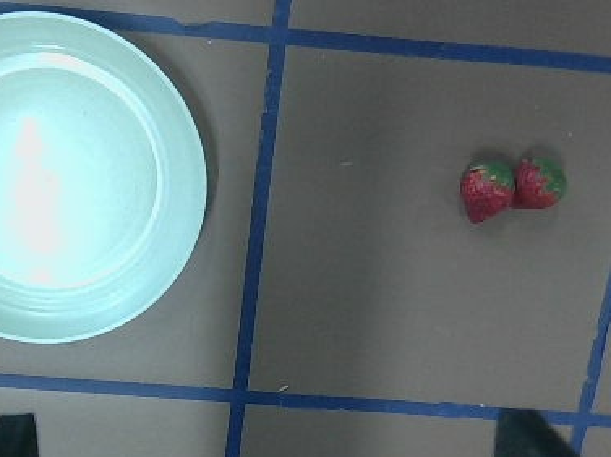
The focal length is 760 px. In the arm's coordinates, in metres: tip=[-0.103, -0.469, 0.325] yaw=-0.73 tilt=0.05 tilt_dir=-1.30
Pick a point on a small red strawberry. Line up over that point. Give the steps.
Small red strawberry: pixel (487, 182)
Spot straight below the gripper: (219, 186)
Gap right in the image ≈ 0.160 m
Gap up in the image ≈ 0.002 m
Image right, in the arm's axes = (cos(yaw), sin(yaw)) = (cos(-0.73), sin(-0.73)) = (0.745, -0.667)
Image up, in the arm's axes = (-sin(yaw), cos(yaw)) = (0.667, 0.745)
Move = gap right × image right + gap up × image up = 0.160 × (0.745, -0.667) + 0.002 × (0.667, 0.745) = (0.121, -0.105) m
Target = tip + move = (-0.103, -0.469) + (0.121, -0.105) = (0.018, -0.574) m
Distance to move = √(0.121² + (-0.105)²) = 0.160 m
Lined up to begin with (within 0.02 m)? 0.160 ≥ 0.02, so no
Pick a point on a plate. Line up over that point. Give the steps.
Plate: pixel (38, 158)
Spot straight below the gripper: (219, 186)
Gap right in the image ≈ -0.110 m
Gap up in the image ≈ 0.021 m
Image right, in the arm's axes = (cos(yaw), sin(yaw)) = (cos(-0.73), sin(-0.73)) = (0.745, -0.667)
Image up, in the arm's axes = (-sin(yaw), cos(yaw)) = (0.667, 0.745)
Move = gap right × image right + gap up × image up = -0.110 × (0.745, -0.667) + 0.021 × (0.667, 0.745) = (-0.068, 0.089) m
Target = tip + move = (-0.103, -0.469) + (-0.068, 0.089) = (-0.171, -0.380) m
Distance to move = √((-0.068)² + 0.089²) = 0.112 m
Lined up to begin with (within 0.02 m)? 0.112 ≥ 0.02, so no
